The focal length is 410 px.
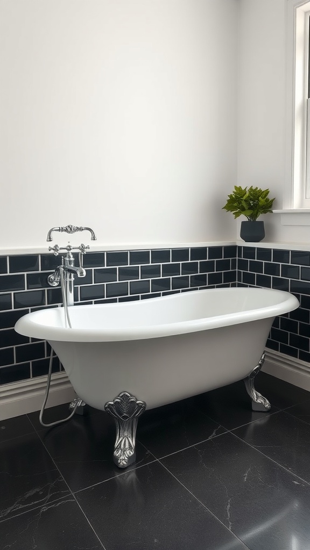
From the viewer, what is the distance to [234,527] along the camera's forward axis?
1569 millimetres

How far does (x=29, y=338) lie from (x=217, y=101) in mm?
2252

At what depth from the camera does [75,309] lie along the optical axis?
237 centimetres

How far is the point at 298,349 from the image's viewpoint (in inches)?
111

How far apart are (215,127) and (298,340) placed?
173 cm

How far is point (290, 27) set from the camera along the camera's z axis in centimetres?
281

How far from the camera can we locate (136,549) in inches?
58.1

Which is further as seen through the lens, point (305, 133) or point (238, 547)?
point (305, 133)

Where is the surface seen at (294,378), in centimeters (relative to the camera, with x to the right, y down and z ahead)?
(97, 73, 287)

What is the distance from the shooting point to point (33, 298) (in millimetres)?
2439

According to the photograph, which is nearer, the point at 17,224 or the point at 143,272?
the point at 17,224

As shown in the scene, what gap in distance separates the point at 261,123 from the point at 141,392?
223cm

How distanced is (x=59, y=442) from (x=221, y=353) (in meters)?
0.98

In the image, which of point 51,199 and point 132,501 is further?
point 51,199

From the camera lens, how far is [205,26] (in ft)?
10.1

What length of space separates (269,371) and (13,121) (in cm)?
241

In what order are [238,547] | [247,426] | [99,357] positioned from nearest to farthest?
[238,547] → [99,357] → [247,426]

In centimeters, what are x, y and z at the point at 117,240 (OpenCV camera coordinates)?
(-26, -23, 278)

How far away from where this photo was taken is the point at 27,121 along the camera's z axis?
2377mm

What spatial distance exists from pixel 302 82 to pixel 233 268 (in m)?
1.42

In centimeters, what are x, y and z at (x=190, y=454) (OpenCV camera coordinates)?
(18, 90, 206)

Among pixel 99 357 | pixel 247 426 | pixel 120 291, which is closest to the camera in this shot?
pixel 99 357

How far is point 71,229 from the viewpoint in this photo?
234cm
